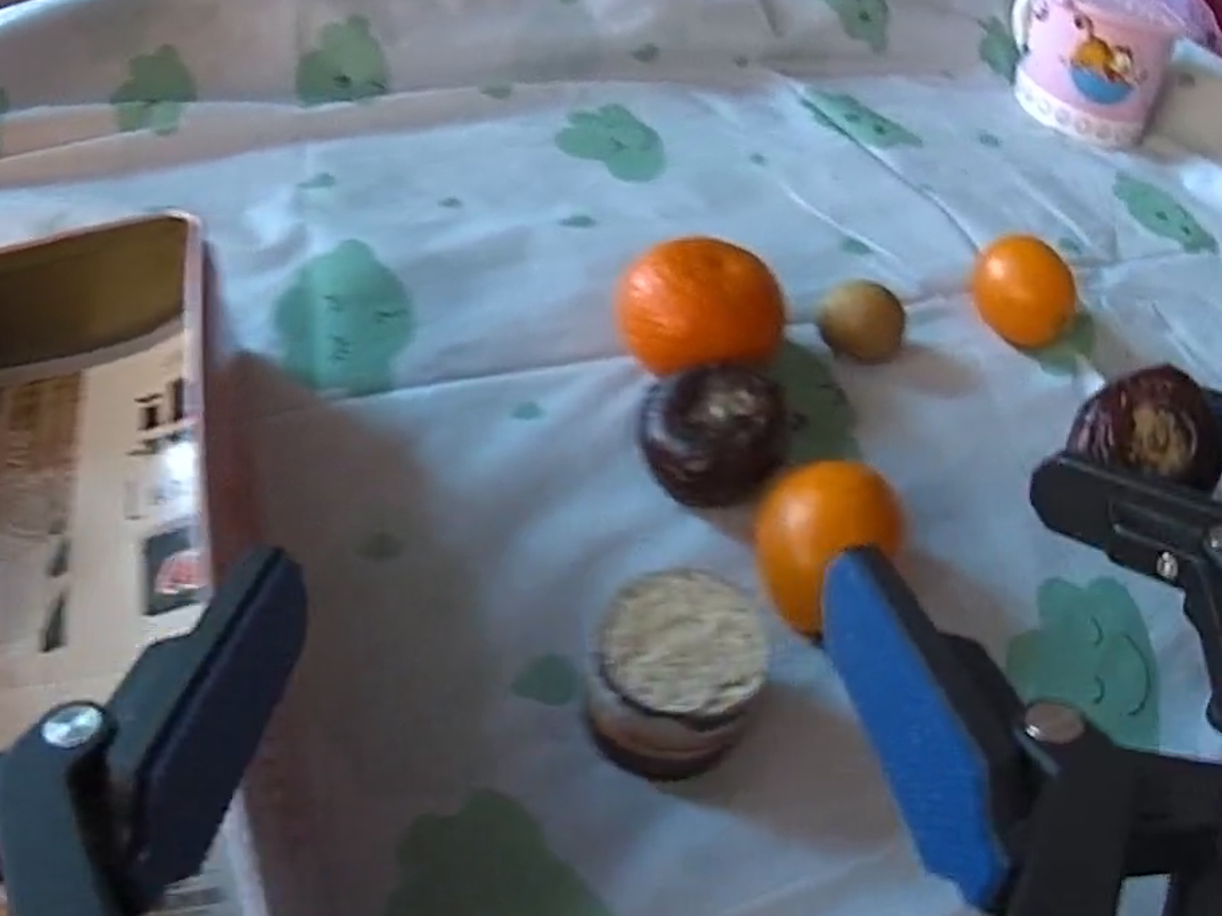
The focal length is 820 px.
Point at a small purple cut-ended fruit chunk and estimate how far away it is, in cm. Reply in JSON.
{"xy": [709, 427], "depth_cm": 19.0}
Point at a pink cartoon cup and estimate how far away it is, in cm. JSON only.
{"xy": [1097, 44], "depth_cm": 35.3}
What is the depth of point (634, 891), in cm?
12.6
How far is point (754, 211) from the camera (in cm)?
30.2
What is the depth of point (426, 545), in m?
0.185
